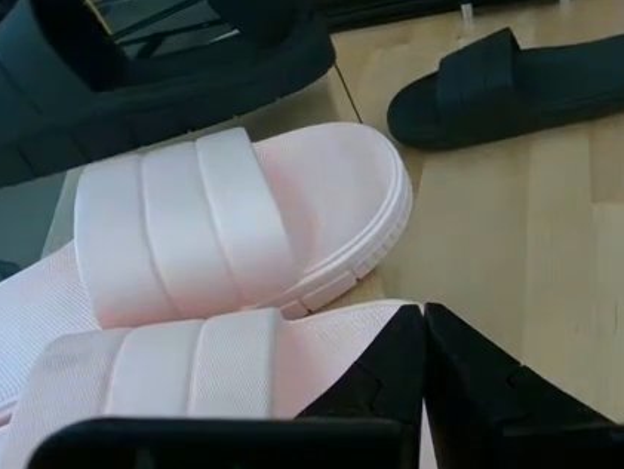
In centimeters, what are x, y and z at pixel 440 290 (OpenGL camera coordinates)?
(9.7, -4.2, -35.0)

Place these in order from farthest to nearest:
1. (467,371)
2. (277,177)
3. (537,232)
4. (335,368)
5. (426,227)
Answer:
(426,227), (537,232), (277,177), (335,368), (467,371)

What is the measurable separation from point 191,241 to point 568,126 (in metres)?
0.350

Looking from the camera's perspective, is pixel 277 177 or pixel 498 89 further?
pixel 498 89

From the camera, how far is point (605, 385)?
263mm

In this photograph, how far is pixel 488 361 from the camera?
0.234 feet

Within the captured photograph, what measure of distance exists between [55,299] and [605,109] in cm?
40.2

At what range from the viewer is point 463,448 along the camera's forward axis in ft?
0.225

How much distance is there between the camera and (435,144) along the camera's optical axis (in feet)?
1.378

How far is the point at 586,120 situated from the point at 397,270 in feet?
0.686

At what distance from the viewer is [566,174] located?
1.190 ft

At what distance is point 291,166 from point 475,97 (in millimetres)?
226

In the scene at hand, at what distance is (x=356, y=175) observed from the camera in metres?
0.204

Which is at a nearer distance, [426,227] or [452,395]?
[452,395]

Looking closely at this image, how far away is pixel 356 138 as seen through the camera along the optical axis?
21.5 centimetres

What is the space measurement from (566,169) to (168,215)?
12.48 inches

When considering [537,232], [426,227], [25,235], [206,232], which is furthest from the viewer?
[25,235]

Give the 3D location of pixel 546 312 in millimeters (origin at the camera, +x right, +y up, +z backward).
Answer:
(158, -53, -305)

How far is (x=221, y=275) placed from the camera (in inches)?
6.98

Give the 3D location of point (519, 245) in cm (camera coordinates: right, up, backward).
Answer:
(15.5, -0.8, -34.3)

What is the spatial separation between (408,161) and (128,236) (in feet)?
1.020

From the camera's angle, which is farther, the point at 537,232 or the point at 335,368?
the point at 537,232

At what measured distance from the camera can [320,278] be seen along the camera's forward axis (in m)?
0.185
